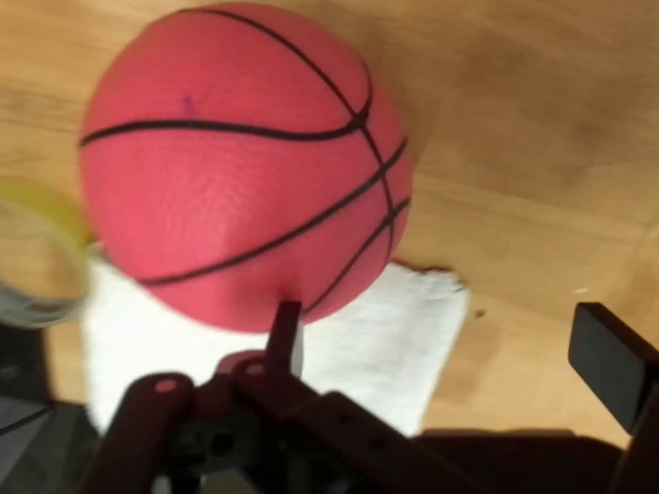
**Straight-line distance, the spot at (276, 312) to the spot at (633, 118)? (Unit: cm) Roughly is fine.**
19 centimeters

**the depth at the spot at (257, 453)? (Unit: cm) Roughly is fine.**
12 centimeters

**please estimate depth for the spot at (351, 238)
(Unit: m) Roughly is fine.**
0.16 meters

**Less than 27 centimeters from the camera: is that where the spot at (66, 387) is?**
no

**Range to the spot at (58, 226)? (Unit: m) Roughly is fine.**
0.26 meters

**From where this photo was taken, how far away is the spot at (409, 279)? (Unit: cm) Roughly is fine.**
28 centimeters

